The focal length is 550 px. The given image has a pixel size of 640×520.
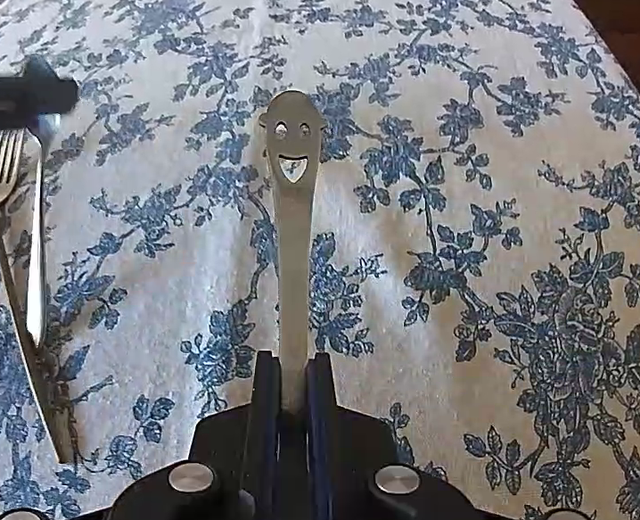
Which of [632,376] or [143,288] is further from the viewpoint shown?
[143,288]

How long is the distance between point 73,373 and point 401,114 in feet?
0.688

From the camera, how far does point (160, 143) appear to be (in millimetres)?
297

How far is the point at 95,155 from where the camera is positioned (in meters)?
0.299

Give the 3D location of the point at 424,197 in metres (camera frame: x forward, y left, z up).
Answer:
(0.250, -0.049, 0.029)

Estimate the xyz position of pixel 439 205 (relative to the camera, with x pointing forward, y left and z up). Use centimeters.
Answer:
(24.6, -5.5, 2.5)

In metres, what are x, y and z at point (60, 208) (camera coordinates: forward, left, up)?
(0.274, 0.141, 0.027)

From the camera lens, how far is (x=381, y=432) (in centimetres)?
9.9

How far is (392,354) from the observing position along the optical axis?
0.669ft

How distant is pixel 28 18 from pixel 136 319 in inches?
16.45

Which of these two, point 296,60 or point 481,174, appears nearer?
point 481,174

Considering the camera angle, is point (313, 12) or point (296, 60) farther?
point (313, 12)

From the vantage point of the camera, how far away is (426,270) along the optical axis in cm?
22.5

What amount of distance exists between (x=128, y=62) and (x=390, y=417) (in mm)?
310

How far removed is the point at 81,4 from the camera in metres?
0.455

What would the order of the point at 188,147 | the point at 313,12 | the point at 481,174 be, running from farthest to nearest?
the point at 313,12 > the point at 188,147 > the point at 481,174

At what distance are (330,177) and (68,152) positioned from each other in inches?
6.53

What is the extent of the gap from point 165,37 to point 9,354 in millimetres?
261

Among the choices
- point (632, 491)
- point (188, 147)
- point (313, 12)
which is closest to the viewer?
point (632, 491)

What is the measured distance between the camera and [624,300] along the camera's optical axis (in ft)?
0.669

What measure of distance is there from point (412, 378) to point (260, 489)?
12.4cm

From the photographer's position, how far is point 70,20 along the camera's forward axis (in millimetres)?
432

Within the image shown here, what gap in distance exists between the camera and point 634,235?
223mm
